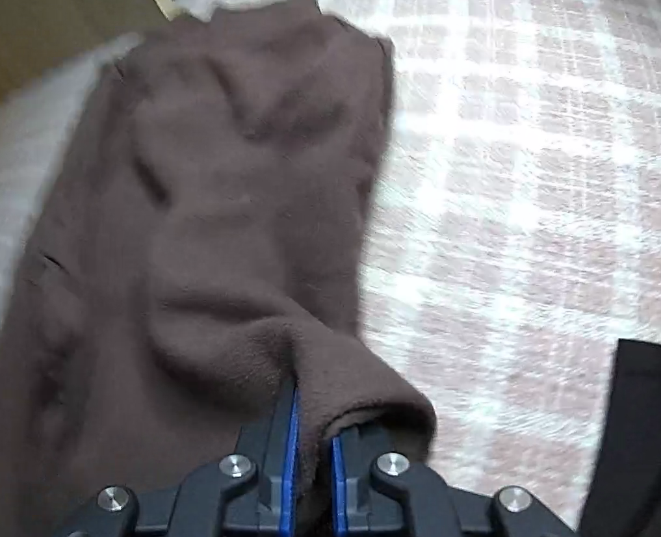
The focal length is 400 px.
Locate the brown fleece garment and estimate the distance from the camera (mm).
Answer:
(209, 214), 188 mm

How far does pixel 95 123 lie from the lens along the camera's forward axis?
0.278m

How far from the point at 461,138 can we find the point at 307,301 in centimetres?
12.6

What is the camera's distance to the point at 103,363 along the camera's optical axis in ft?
0.648

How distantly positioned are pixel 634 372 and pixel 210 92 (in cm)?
29.1

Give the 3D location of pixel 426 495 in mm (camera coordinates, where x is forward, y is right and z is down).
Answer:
(67, 19, 44)

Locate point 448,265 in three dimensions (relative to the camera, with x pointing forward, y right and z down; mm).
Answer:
(184, 56, -2)

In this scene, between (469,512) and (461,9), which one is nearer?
(469,512)

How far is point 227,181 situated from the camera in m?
0.201

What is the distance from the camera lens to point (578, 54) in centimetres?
19.6

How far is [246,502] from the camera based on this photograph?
0.069 meters

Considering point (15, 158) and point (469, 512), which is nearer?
point (469, 512)

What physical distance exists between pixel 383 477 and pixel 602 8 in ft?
1.087

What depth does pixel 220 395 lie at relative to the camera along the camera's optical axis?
0.468 ft

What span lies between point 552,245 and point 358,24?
213 millimetres

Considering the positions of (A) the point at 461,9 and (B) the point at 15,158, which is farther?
(B) the point at 15,158

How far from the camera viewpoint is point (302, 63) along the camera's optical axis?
233 millimetres

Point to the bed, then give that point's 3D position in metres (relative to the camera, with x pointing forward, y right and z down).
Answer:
(541, 175), at (0.183, 0.110, -0.049)

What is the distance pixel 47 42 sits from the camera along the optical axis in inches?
14.65
